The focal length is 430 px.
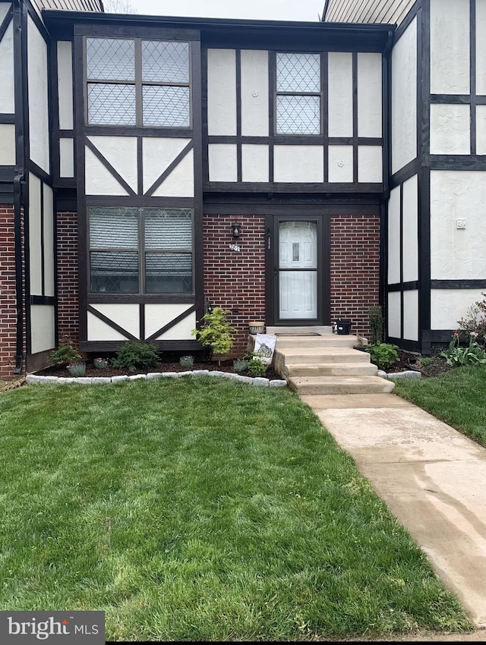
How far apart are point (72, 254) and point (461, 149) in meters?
6.84

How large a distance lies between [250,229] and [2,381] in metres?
4.88

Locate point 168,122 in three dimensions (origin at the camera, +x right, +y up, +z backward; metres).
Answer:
(-1.24, 3.36, -7.18)

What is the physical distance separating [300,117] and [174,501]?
7420 mm

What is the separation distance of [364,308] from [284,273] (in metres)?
1.71

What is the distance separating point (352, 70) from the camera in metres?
7.93

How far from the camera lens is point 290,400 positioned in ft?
16.5

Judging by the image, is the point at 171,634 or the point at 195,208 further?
the point at 195,208

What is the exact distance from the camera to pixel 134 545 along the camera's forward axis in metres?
2.11

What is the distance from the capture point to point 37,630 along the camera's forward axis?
162 centimetres

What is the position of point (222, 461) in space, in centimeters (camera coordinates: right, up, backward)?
(-16, -104, -320)

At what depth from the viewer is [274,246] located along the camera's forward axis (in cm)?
818

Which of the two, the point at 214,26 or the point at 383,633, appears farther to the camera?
the point at 214,26

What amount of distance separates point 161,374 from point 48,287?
9.15 ft

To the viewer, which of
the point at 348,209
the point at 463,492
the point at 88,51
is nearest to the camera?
the point at 463,492

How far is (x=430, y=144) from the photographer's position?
6785 mm

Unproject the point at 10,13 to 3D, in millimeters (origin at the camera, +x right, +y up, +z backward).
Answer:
(-3419, 4546, -6285)

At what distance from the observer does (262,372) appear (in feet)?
20.9

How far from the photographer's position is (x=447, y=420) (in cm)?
433

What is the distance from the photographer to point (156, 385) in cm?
582

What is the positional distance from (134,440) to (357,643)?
2557mm

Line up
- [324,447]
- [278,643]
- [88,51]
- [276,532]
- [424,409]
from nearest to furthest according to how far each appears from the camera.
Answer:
[278,643]
[276,532]
[324,447]
[424,409]
[88,51]

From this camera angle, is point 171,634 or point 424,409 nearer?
point 171,634
